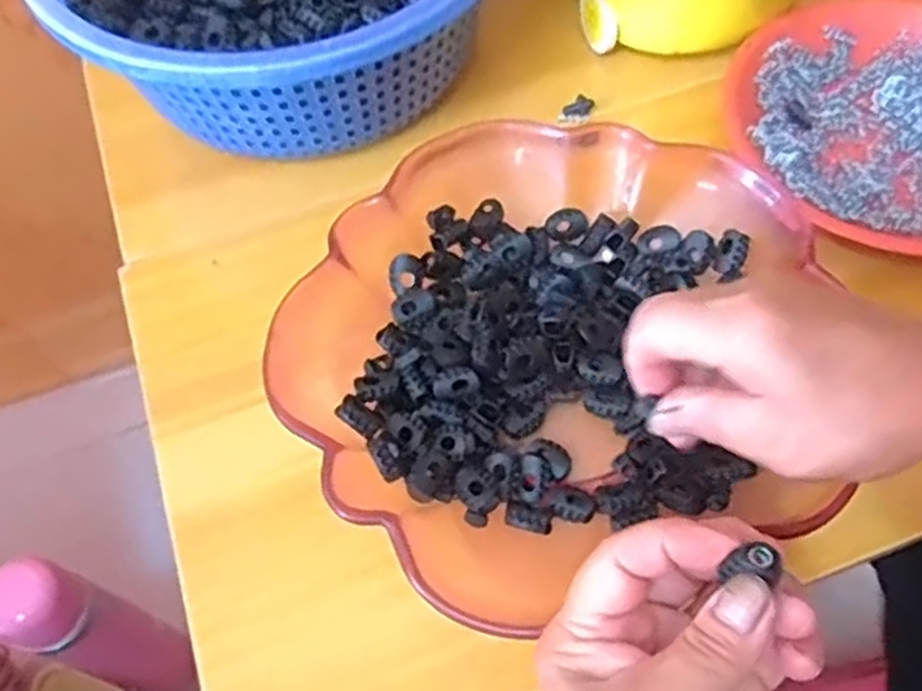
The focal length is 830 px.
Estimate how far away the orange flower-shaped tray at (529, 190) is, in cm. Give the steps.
Edge pixels: (320, 486), (854, 486)
Actual size ≈ 25.5 cm
Size in pixels = 854 - 320 = 534 px
Distance = focal length × actual size / size in pixels = 830 × 25.5 / 534 = 39.6 cm
